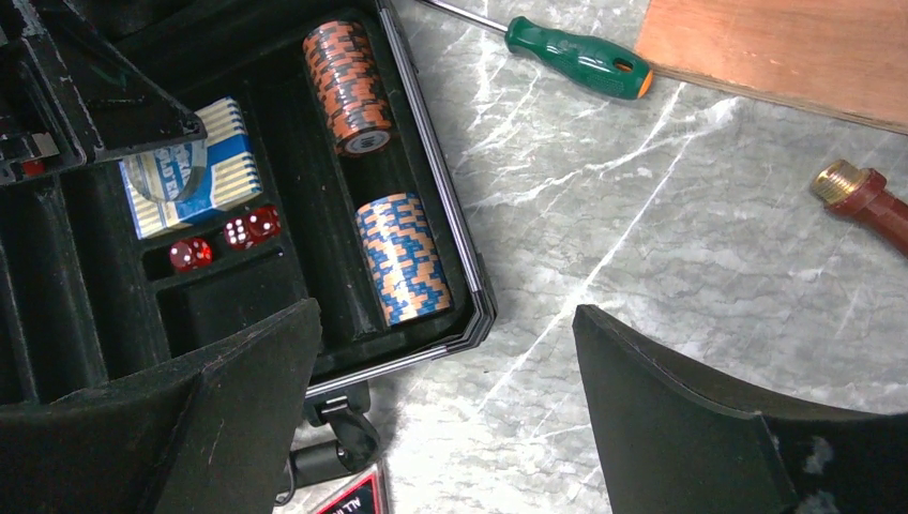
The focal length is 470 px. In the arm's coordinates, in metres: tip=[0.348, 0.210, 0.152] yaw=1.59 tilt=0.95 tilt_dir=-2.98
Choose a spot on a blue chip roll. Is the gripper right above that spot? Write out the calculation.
Blue chip roll: pixel (405, 265)
Going straight down, the gripper lands at: (486, 302)
Error right in the image ≈ -0.044 m
Error up in the image ≈ 0.020 m
Image right, in the arm's axes = (cos(yaw), sin(yaw)) = (cos(1.59), sin(1.59)) = (-0.019, 1.000)
Image up, in the arm's axes = (-sin(yaw), cos(yaw)) = (-1.000, -0.019)
Move = error right * image right + error up * image up = -0.044 * (-0.019, 1.000) + 0.020 * (-1.000, -0.019) = (-0.019, -0.044) m
New position = tip + move = (0.348, 0.210) + (-0.019, -0.044) = (0.329, 0.166) m
Distance to move = sqrt((-0.019)^2 + (-0.044)^2) = 0.048 m
Lined up (within 0.02 m)? 0.048 >= 0.02, so no
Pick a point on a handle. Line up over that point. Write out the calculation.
Handle: pixel (596, 63)
Going straight down, the gripper lands at: (486, 302)
Error right in the image ≈ 0.058 m
Error up in the image ≈ 0.131 m
Image right, in the arm's axes = (cos(yaw), sin(yaw)) = (cos(1.59), sin(1.59)) = (-0.019, 1.000)
Image up, in the arm's axes = (-sin(yaw), cos(yaw)) = (-1.000, -0.019)
Move = error right * image right + error up * image up = 0.058 * (-0.019, 1.000) + 0.131 * (-1.000, -0.019) = (-0.132, 0.056) m
New position = tip + move = (0.348, 0.210) + (-0.132, 0.056) = (0.216, 0.266) m
Distance to move = sqrt((-0.132)^2 + 0.056^2) = 0.143 m
Lined up already (within 0.02 m)? 0.143 >= 0.02, so no
